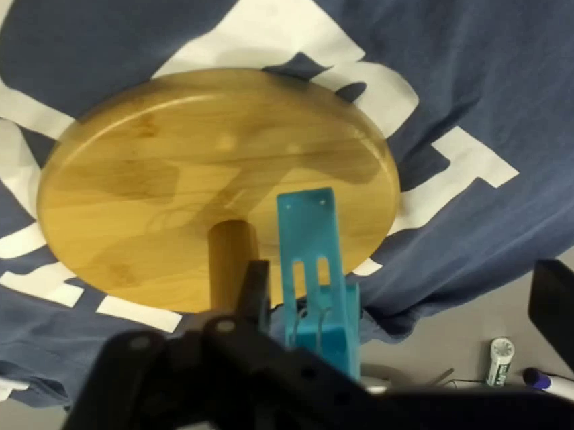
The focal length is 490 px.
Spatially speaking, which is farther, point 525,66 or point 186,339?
point 525,66

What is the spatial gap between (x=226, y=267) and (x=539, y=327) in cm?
12.1

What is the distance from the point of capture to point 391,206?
23.0 cm

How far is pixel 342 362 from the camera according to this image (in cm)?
17.2

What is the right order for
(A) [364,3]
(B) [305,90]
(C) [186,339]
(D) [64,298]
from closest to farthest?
(C) [186,339] < (A) [364,3] < (B) [305,90] < (D) [64,298]

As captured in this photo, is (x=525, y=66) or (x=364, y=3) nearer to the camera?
(x=364, y=3)

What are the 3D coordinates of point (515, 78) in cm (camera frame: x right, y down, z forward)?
(9.1, -5.5, 19.4)

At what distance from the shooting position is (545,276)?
147 millimetres

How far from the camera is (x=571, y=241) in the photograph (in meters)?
0.289

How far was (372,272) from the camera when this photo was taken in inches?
11.38

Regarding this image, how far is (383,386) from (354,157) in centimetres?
30.7

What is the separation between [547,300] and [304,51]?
11.4cm

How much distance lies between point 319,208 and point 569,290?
0.290 feet

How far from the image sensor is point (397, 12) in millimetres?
165

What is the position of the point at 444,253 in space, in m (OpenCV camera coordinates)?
(0.094, 0.023, 0.292)

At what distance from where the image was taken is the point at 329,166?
0.204m

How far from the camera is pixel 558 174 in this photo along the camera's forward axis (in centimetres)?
24.7

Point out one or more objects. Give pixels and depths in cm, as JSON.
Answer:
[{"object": "stand", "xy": [201, 159], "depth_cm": 19.4}, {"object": "peg", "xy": [233, 265], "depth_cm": 21.1}]
